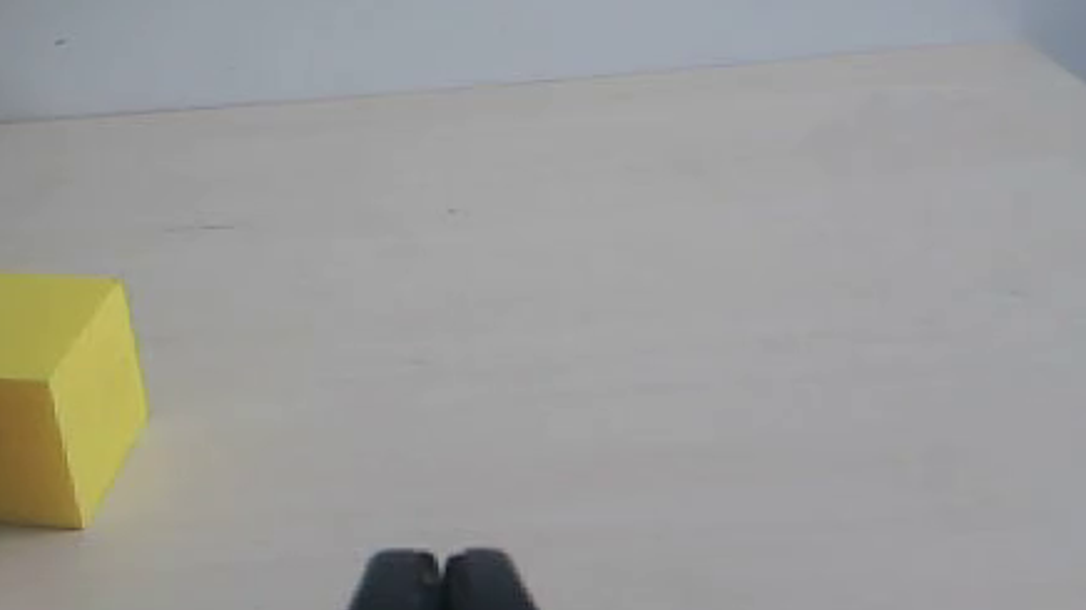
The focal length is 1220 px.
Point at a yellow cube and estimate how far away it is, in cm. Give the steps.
Location: (13, 394)
Opposite edges: (0, 520), (13, 274)
Size in pixels = sqrt((13 - 0)^2 + (520 - 274)^2) = 246 px
Actual size ≈ 7.9 cm
Depth = focal length * actual size / size in pixels = 1220 * 7.9 / 246 = 39.2 cm
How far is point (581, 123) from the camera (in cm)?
64.4
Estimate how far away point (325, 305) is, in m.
0.501
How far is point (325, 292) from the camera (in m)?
0.508
